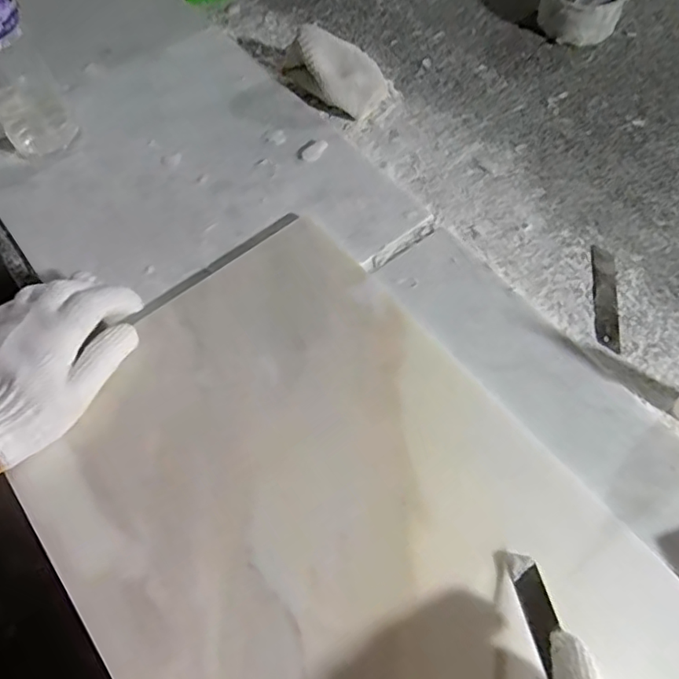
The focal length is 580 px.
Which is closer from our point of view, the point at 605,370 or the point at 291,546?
the point at 291,546

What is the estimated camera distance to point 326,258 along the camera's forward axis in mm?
481

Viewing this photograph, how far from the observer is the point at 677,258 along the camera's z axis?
0.494m

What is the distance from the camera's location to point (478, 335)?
1.493ft

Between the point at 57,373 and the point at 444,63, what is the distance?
490 mm

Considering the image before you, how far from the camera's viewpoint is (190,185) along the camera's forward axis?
533 millimetres

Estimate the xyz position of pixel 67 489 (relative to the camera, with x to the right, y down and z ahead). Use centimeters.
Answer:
(-18.7, 10.3, 39.6)

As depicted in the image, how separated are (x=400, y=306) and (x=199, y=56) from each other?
373mm

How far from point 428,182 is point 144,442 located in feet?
1.101

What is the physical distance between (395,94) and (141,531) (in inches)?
18.49

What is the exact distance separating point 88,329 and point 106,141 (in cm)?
24.1

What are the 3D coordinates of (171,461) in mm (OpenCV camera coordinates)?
(-119, 86, 409)

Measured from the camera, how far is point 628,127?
0.565m

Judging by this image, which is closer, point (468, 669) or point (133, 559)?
point (468, 669)

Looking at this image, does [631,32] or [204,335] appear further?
[631,32]

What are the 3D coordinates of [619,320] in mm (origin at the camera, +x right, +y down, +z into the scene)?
(226, -16, 465)

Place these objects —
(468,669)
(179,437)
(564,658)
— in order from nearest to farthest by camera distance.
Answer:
(564,658)
(468,669)
(179,437)

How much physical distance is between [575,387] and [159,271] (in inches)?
13.77

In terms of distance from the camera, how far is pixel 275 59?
2.020ft

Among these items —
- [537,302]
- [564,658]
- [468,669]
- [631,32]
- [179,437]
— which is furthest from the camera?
[631,32]

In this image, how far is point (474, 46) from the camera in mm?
624

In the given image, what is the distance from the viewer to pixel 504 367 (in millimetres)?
443

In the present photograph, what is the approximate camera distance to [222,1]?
65.4 centimetres
